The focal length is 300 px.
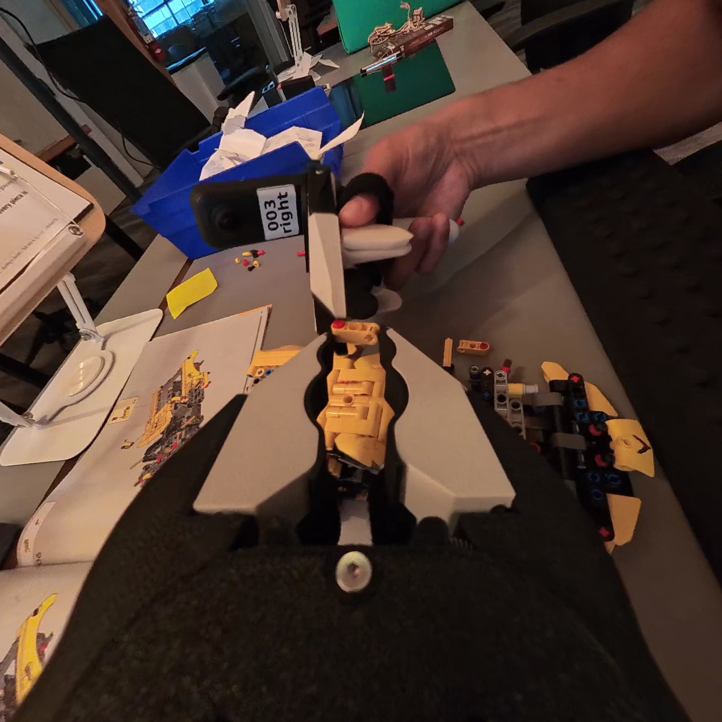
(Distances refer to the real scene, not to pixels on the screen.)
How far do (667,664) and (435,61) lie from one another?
0.972 metres

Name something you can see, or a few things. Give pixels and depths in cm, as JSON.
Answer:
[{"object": "worktop", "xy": [508, 304], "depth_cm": 25.1}, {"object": "small yellow connector", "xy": [355, 327], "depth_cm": 14.3}, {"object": "yellow lego sub-assembly", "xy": [357, 410], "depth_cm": 16.6}, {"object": "pale screw", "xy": [353, 571], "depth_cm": 5.2}]

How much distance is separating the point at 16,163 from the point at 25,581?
40.6 centimetres

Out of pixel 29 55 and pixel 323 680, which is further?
pixel 29 55

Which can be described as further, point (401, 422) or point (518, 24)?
point (518, 24)

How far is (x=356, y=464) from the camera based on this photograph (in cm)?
17.8

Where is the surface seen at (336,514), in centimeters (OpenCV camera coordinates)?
(-1.7, 10.3, 20.4)

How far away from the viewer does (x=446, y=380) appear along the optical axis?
3.92 inches

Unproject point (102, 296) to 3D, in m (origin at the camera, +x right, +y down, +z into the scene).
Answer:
(-1.983, -0.491, 2.320)

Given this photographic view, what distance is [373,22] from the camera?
37.70 inches

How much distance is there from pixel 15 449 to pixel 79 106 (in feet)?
17.613

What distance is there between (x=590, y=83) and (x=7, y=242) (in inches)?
20.95

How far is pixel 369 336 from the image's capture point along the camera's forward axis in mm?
141

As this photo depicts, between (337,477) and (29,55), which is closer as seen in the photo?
(337,477)

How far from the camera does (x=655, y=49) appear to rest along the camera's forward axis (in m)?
0.223

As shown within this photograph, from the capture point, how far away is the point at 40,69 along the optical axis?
3.295m

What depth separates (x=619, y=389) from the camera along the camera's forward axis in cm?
18.9

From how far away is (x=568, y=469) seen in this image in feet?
0.499
